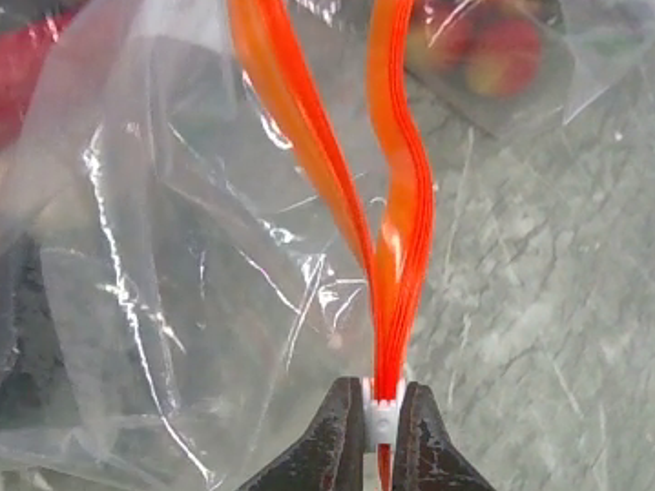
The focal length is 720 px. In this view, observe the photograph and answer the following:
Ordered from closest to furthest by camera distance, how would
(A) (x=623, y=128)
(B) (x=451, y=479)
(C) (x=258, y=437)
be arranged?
(B) (x=451, y=479) < (C) (x=258, y=437) < (A) (x=623, y=128)

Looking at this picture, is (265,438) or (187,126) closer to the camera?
(265,438)

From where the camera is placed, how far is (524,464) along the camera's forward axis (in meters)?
0.30

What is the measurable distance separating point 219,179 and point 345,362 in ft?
0.32

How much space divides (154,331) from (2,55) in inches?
4.78

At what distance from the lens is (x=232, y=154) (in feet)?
1.09

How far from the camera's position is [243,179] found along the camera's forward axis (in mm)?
332

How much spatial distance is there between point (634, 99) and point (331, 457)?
39.0 centimetres

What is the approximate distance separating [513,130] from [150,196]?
0.626 ft

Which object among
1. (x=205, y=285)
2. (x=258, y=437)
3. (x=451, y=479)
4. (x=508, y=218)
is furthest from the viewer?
(x=508, y=218)

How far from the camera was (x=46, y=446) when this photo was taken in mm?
261

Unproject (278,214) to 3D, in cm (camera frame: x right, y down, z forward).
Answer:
(-2.1, -1.3, 33.0)

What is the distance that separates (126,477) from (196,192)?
0.403 ft

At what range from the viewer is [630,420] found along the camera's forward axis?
12.95 inches

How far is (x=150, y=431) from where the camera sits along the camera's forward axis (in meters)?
0.28

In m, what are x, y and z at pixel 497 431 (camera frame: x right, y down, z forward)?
(0.075, 0.082, 0.305)

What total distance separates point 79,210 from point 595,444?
0.813 ft

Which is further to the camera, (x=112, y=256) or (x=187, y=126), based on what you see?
(x=187, y=126)

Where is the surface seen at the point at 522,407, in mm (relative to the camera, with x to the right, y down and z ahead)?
(89, 74, 314)

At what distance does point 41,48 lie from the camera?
0.31m

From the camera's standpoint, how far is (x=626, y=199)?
15.29 inches

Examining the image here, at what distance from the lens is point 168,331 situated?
0.973ft
